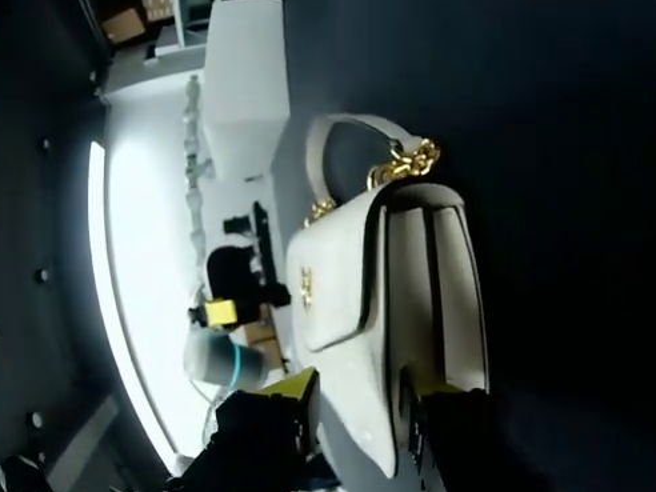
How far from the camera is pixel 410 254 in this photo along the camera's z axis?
10.6 centimetres

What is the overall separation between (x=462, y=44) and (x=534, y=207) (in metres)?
0.080

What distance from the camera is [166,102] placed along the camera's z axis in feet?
8.071

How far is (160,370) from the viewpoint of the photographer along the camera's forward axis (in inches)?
90.19

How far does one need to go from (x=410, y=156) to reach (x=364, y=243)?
0.166 feet

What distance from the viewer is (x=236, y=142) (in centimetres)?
49.7

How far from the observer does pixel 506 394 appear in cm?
9.9

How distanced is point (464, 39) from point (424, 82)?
0.036m

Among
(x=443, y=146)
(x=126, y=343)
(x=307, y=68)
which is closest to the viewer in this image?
(x=443, y=146)

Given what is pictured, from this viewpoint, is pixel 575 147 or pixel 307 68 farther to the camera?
pixel 307 68

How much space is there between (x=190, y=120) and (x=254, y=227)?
3.417ft

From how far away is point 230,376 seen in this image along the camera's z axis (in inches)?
18.49

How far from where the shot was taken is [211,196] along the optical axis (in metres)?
2.307

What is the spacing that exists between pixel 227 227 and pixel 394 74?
2.022 meters

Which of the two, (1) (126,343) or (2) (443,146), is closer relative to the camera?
(2) (443,146)

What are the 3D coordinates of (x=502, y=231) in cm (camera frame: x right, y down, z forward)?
(6.9, -0.7, 9.9)

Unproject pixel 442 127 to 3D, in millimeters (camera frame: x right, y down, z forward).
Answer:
(54, -59, 122)

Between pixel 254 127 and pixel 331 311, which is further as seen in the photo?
pixel 254 127

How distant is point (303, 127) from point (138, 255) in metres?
2.697

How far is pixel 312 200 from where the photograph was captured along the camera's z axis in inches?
14.41

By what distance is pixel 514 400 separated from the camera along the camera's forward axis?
94mm

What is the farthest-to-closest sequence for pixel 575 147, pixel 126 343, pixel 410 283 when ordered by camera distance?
pixel 126 343
pixel 410 283
pixel 575 147

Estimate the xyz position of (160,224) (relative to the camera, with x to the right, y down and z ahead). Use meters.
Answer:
(-1.629, -0.228, 2.406)
